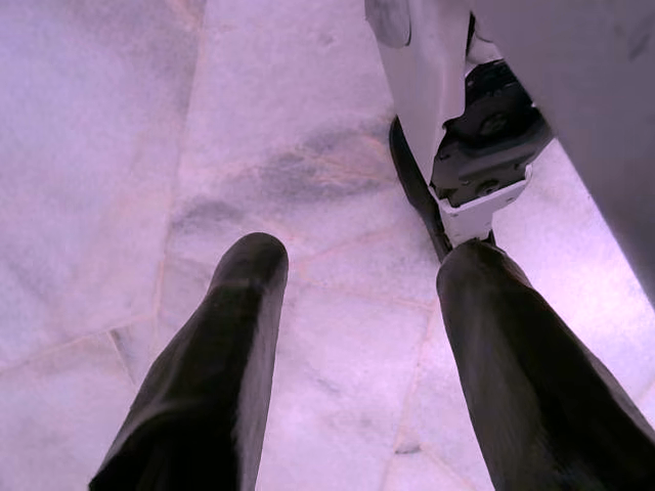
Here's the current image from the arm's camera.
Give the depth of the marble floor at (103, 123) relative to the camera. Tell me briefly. Looks like 46.7 cm.
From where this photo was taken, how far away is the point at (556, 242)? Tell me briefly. Close to 47.6 cm.
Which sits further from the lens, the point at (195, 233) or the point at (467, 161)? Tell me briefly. The more distant is the point at (195, 233).
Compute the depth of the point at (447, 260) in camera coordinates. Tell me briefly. It's roughly 10.4 cm from the lens.
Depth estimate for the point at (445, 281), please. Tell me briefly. Approximately 10.1 cm.
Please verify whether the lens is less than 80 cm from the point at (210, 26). yes
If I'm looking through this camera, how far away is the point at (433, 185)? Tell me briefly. The depth is 26.5 cm.
